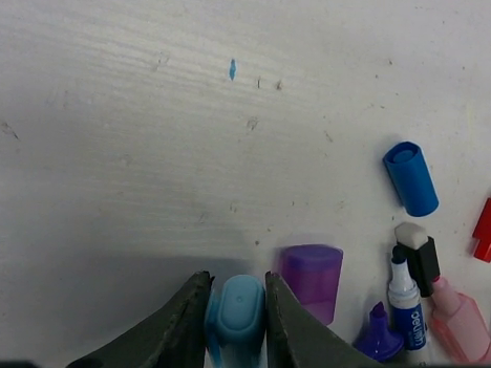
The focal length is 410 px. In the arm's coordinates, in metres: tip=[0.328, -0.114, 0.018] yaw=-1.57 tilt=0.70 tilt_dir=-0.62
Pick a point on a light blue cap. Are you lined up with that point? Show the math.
Light blue cap: pixel (235, 319)
Where the gripper would land if lowered straight down: (232, 269)
Error right in the picture ≈ -0.015 m
Error up in the picture ≈ 0.003 m
Picture right, in the arm's axes = (cos(yaw), sin(yaw)) = (cos(-1.57), sin(-1.57)) = (0.001, -1.000)
Picture up, in the arm's axes = (-sin(yaw), cos(yaw)) = (1.000, 0.001)
Move = error right * picture right + error up * picture up = -0.015 * (0.001, -1.000) + 0.003 * (1.000, 0.001) = (0.003, 0.015) m
Target = tip + move = (0.328, -0.114) + (0.003, 0.015) = (0.331, -0.099) m
Length of the move = sqrt(0.003^2 + 0.015^2) = 0.015 m
Lined up (within 0.02 m)? 0.015 < 0.02, so yes
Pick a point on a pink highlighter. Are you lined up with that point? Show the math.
Pink highlighter: pixel (459, 319)
Where the gripper would land if lowered straight down: (232, 269)
Error right in the picture ≈ 0.127 m
Error up in the picture ≈ -0.050 m
Picture right, in the arm's axes = (cos(yaw), sin(yaw)) = (cos(-1.57), sin(-1.57)) = (0.001, -1.000)
Picture up, in the arm's axes = (-sin(yaw), cos(yaw)) = (1.000, 0.001)
Move = error right * picture right + error up * picture up = 0.127 * (0.001, -1.000) + (-0.050) * (1.000, 0.001) = (-0.050, -0.127) m
Target = tip + move = (0.328, -0.114) + (-0.050, -0.127) = (0.278, -0.241) m
Length of the move = sqrt((-0.050)^2 + (-0.127)^2) = 0.136 m
Lined up (within 0.02 m)? 0.136 >= 0.02, so no
